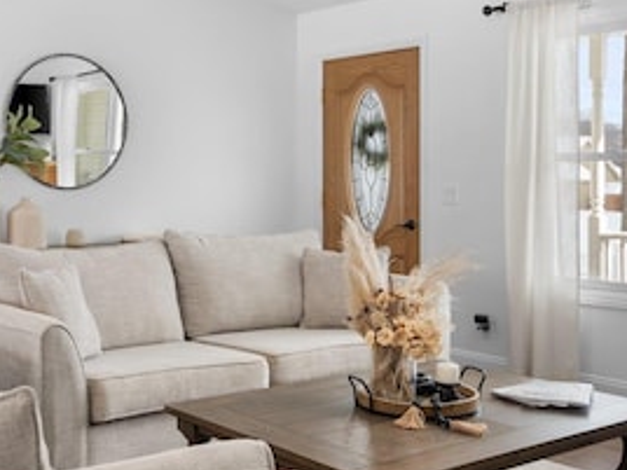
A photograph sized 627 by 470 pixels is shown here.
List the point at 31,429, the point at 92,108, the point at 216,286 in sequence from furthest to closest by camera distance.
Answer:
the point at 92,108 → the point at 216,286 → the point at 31,429

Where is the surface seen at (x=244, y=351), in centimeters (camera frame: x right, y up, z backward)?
(-30, -49, -399)

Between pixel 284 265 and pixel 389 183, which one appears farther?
pixel 389 183

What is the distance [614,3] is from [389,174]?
169 cm

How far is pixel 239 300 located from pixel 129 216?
4.86 feet

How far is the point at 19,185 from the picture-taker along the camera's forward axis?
5199 mm

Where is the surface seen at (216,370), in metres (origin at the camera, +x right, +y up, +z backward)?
(-0.39, -0.53, -3.73)

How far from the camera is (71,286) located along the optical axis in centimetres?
373

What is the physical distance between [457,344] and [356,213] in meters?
1.10

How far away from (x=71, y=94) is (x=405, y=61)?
6.66 feet

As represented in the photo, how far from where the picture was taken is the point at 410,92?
573cm

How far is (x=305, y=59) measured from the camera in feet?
21.0

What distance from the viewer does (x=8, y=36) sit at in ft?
16.8

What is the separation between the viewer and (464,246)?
5443mm

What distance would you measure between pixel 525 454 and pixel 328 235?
12.1 feet

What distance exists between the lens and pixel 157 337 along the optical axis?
4.14 meters

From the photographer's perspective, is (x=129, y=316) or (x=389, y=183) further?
(x=389, y=183)

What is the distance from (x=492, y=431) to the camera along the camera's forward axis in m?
2.77

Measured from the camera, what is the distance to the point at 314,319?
4574 millimetres

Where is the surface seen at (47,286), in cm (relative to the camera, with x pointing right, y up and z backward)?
(-104, -20, -358)

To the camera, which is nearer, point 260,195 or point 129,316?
point 129,316

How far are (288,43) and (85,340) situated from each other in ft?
10.8

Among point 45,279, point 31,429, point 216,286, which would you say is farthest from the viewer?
point 216,286
